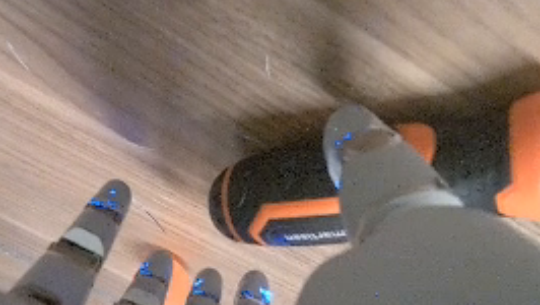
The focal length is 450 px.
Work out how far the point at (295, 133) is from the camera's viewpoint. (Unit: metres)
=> 0.18
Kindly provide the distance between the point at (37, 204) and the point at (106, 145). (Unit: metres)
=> 0.12
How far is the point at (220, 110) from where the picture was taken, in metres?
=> 0.18
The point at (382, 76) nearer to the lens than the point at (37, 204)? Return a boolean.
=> True
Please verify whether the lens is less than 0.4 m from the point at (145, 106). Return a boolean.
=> True
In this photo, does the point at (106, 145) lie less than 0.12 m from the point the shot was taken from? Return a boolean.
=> False
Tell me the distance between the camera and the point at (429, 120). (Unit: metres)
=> 0.16
